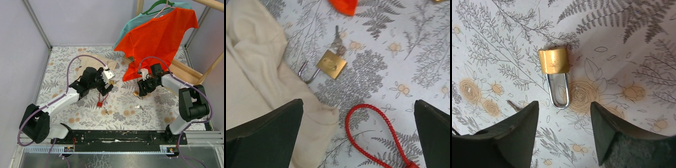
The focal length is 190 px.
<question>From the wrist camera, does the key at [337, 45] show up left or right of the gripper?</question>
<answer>Left</answer>
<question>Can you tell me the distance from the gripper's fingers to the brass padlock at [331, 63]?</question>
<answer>Approximately 5.8 inches</answer>
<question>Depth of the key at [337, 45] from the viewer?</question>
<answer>Approximately 11.8 inches</answer>
